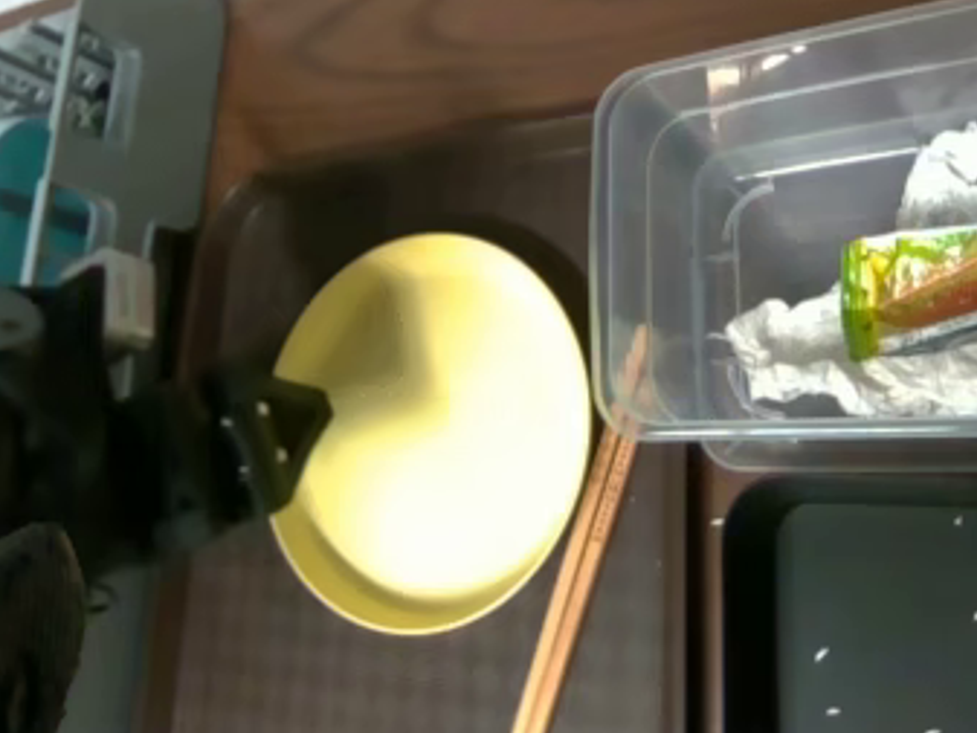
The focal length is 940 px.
I need to move sideways to line up with the chopstick, and the move is 2.5 cm to the right.
With respect to the fingers, the green-and-yellow wrapper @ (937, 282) is located on the right.
Moving straight along its axis, the tool tip reaches the level of the green-and-yellow wrapper after 22.9 cm.
